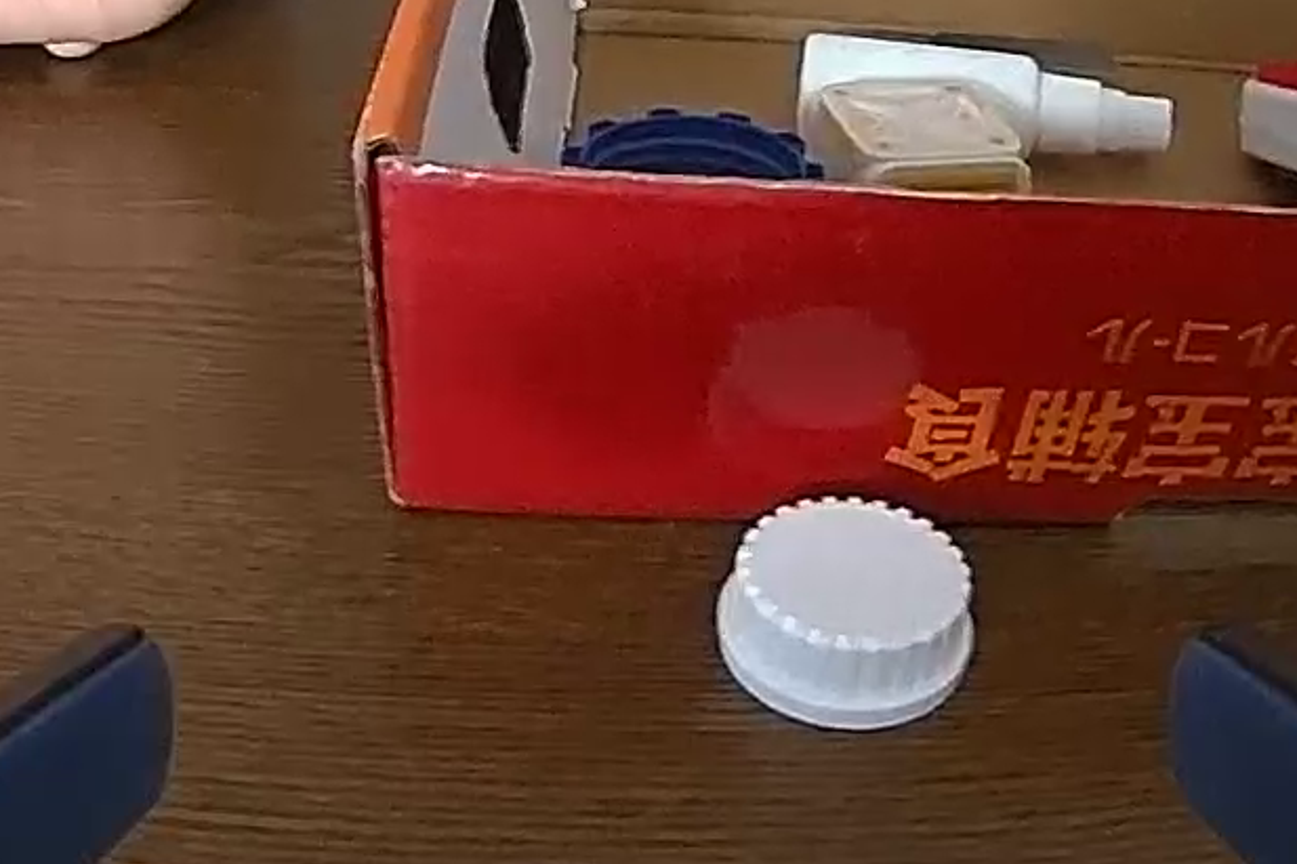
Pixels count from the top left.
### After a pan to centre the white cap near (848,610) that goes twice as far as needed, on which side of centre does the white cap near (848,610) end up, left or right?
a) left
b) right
a)

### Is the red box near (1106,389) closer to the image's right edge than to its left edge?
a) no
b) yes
b)

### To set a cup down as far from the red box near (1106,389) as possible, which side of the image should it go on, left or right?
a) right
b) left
b)

